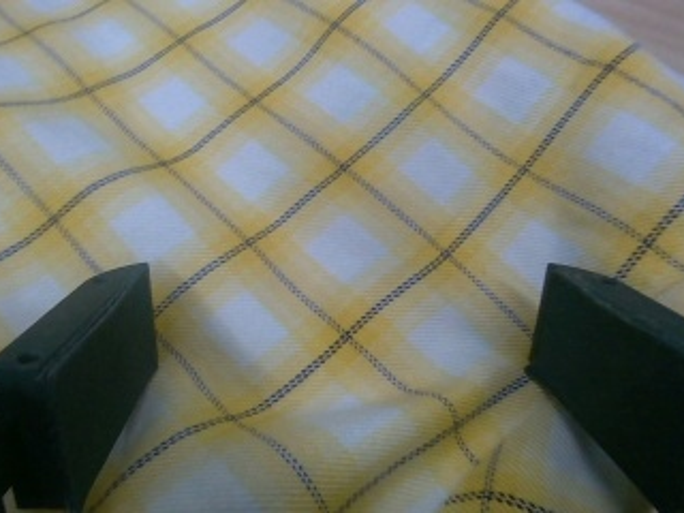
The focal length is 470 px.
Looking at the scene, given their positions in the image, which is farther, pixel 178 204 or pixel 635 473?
pixel 178 204

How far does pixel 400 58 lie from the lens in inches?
5.80

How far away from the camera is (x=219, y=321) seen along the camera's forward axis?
9.7 centimetres

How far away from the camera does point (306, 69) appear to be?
0.486 ft

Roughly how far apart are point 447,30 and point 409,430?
12.1cm

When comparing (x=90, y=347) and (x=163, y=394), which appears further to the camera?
(x=163, y=394)

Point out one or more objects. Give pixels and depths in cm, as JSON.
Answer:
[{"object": "cloth", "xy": [278, 129], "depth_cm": 13.6}]

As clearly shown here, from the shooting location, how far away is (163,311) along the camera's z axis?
97 mm

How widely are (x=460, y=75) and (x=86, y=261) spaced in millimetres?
117

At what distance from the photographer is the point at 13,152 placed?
0.380ft

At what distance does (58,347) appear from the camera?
0.197 ft

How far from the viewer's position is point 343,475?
0.270ft

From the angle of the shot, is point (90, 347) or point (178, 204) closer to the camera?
point (90, 347)

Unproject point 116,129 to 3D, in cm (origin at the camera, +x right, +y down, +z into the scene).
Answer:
(-6.6, -3.8, 13.1)

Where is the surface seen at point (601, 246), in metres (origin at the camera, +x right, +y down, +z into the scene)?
(0.060, -0.002, 0.112)

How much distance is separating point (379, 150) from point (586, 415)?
82 mm

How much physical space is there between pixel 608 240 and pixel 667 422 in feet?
0.177

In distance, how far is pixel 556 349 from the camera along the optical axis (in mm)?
89
